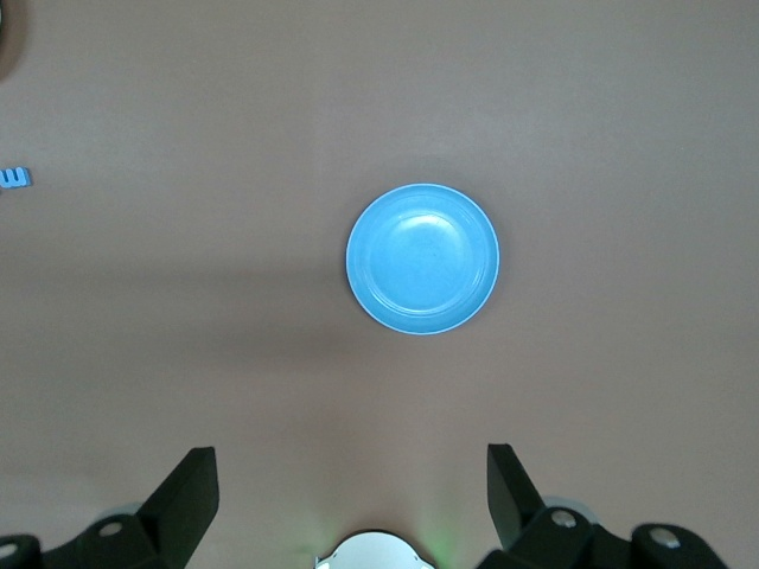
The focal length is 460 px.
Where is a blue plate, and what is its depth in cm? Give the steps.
Location: (422, 257)
Endpoints: (346, 259), (498, 259)
Size in pixels = 498 - 346 = 152 px
Actual size: about 19.7 cm
Distance = focal length * actual size / size in pixels = 460 * 19.7 / 152 = 59.6 cm
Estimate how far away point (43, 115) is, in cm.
59.4
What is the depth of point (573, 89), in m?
0.569
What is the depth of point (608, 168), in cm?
58.7
